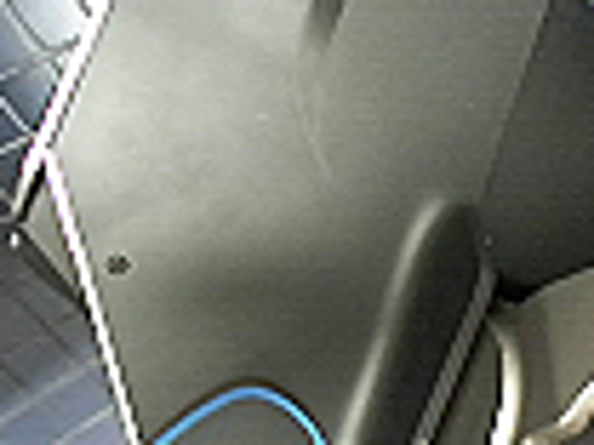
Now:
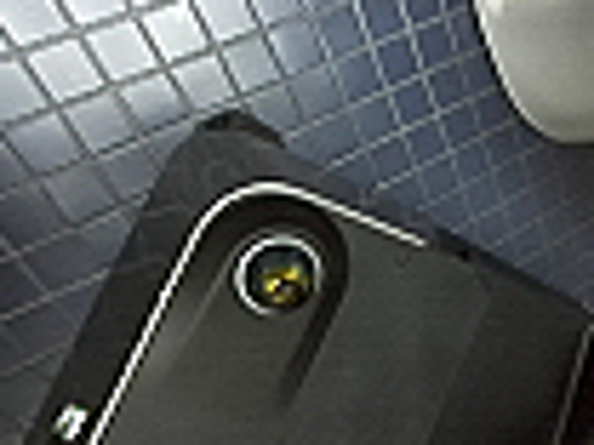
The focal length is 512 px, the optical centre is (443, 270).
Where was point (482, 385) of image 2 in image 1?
[560, 120]
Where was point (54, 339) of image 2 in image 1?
hidden
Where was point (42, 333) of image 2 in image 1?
hidden
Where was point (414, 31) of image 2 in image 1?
out of view
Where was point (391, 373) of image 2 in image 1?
[446, 37]
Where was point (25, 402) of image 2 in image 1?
hidden
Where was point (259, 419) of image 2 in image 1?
[289, 56]
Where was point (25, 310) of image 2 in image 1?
hidden
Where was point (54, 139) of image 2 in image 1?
out of view
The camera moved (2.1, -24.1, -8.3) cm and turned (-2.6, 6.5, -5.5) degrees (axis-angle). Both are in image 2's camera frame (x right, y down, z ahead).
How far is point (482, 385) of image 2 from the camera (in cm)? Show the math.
In image 1: (560, 120)
Lens distortion: small
Corrected for the turn = (560, 120) rotated by (2.6, -6.5, 5.5) degrees = (516, 107)
Disparity in y = 107 - 385 = -278 px
Pixels from centre = 107 - 270 = -163 px
Depth = (focal length * move down - pixels from centre * move ahead) / disparity = (512 * (-24.1) - (-163) * (-8.3)) / (-278) = (-12339.2 - 1352.9) / (-278) = -13692.1 / (-278) = 49.3 cm
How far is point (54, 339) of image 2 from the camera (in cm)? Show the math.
In image 1: hidden, so can't triangulate
Estimated depth: about 53.0 cm
